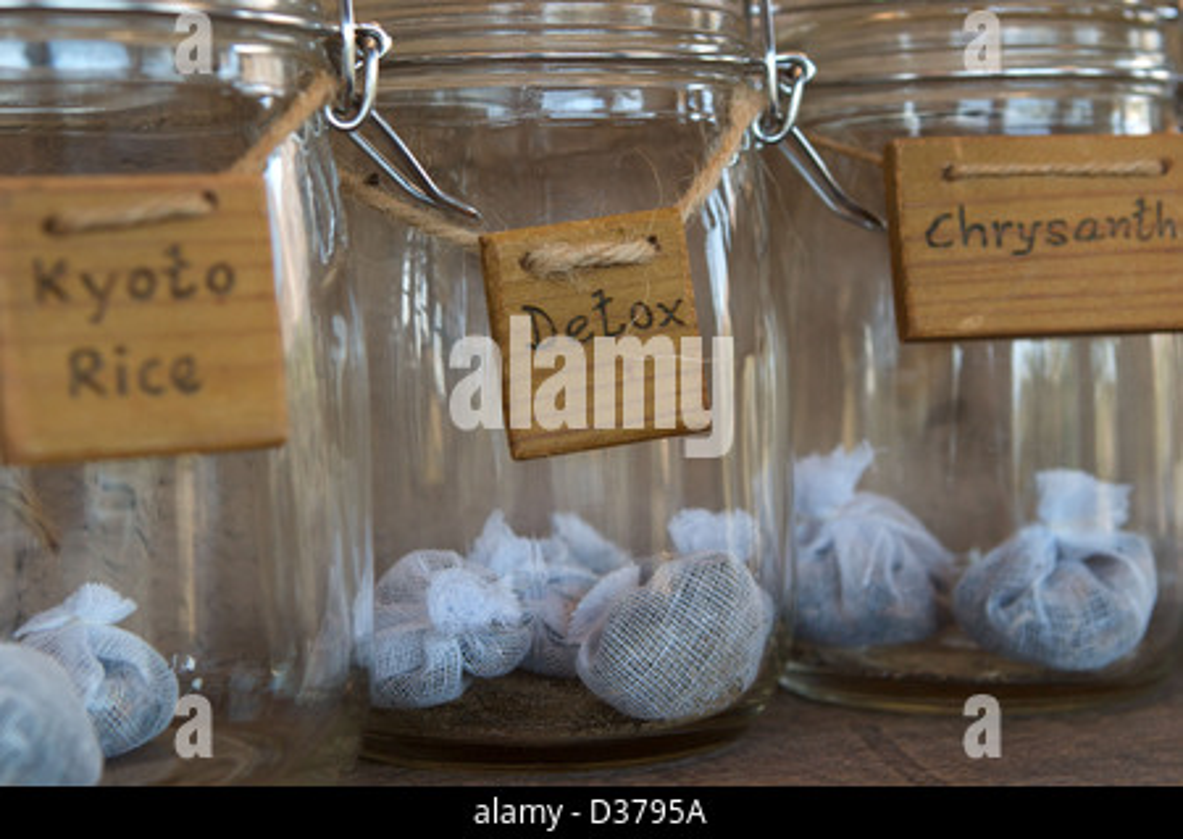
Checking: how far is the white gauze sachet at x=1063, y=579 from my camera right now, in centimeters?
~70.7 cm

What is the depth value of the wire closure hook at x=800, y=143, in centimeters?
~71.1 cm

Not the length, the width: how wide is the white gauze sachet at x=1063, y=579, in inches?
~2.1 in

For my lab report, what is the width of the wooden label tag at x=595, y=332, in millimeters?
~52 mm

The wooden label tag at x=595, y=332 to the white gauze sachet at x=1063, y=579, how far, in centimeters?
~15.5 cm

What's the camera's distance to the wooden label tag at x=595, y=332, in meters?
~0.631 m

